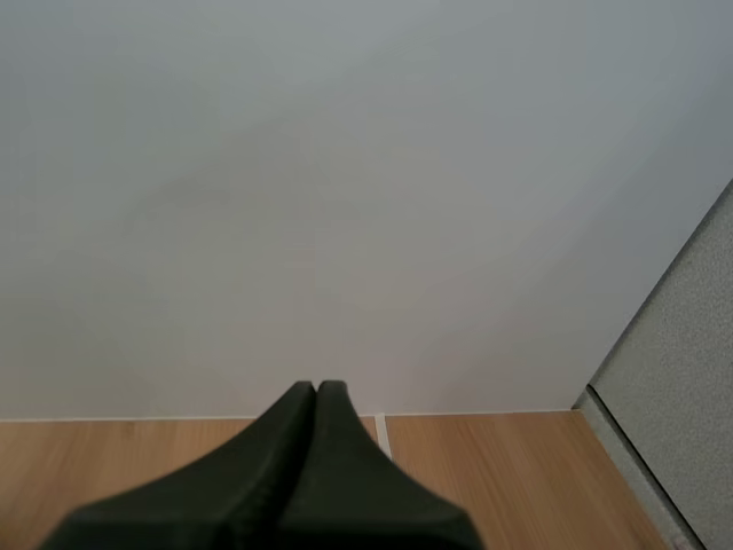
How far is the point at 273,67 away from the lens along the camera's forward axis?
28.1cm

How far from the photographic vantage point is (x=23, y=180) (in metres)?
0.306

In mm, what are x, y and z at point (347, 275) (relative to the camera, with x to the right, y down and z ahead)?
(-19, -4, 394)

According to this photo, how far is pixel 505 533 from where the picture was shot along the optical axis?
0.431m

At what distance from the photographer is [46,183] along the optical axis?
0.310 meters

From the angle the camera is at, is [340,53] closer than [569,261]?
Yes

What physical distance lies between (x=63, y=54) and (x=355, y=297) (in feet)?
0.891

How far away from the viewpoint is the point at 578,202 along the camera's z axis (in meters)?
0.375

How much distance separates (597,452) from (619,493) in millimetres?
52

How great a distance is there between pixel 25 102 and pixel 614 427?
63.3 cm

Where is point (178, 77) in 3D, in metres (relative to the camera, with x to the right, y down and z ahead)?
(-0.121, -0.128, 0.278)

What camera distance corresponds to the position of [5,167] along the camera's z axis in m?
0.300

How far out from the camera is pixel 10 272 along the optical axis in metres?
0.350

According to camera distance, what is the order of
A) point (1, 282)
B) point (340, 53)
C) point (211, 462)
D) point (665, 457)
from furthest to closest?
point (665, 457) > point (1, 282) > point (340, 53) > point (211, 462)

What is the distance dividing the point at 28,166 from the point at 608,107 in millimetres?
415

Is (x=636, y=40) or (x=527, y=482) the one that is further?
(x=527, y=482)

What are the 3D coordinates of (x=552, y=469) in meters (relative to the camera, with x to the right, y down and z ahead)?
(0.208, 0.215, 0.499)

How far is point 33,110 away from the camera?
0.280 metres

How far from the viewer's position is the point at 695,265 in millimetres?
411

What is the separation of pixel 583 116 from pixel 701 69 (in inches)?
3.36

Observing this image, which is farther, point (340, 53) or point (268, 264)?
point (268, 264)

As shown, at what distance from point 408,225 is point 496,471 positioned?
302 millimetres

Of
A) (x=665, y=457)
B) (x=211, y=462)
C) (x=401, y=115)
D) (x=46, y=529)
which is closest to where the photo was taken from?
(x=211, y=462)
